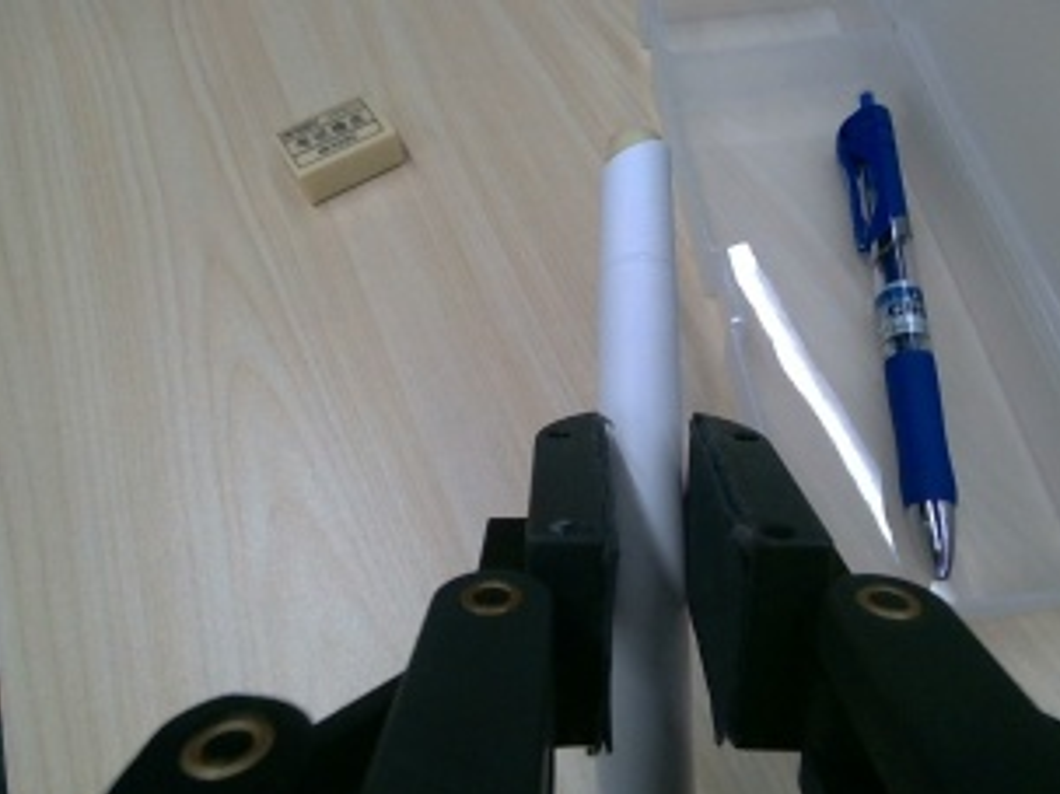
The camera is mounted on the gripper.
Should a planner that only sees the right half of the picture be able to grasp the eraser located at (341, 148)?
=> no
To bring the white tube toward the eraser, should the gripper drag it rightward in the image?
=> no
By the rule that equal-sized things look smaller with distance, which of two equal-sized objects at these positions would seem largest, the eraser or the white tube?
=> the white tube
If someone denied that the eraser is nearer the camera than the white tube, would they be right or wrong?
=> right
